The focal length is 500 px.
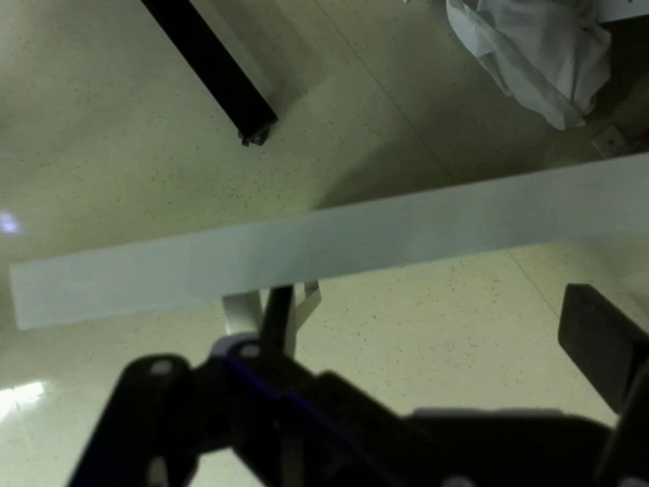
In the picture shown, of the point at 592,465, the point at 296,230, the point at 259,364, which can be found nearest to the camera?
the point at 592,465

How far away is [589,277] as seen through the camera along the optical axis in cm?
32.0

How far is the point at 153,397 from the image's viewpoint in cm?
9.8

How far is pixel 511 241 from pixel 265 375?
0.267 feet

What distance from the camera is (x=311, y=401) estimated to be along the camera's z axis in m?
0.090

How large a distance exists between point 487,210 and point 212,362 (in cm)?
8.7

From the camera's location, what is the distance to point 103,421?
9.3 cm

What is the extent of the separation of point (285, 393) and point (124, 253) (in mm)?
83

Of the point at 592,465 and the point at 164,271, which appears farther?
the point at 164,271

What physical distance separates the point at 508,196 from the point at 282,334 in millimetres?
75

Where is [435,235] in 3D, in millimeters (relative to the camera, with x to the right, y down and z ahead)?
(32, -2, 144)

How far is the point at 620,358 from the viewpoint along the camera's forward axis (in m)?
0.126

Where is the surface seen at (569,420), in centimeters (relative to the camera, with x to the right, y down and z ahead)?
(4.7, 3.4, 9.4)

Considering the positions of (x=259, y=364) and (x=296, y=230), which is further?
(x=296, y=230)

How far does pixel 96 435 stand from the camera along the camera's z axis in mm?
89

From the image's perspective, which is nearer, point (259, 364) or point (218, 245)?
point (259, 364)

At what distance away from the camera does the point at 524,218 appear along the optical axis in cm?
14.2

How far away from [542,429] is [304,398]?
4.5 centimetres

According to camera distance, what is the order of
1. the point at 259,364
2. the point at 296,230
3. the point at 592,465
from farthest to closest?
the point at 296,230, the point at 259,364, the point at 592,465

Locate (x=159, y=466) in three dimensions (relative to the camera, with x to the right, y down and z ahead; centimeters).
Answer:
(-2.8, 3.8, 8.6)

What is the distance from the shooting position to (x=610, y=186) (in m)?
0.140

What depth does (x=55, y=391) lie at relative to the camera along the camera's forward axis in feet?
1.216
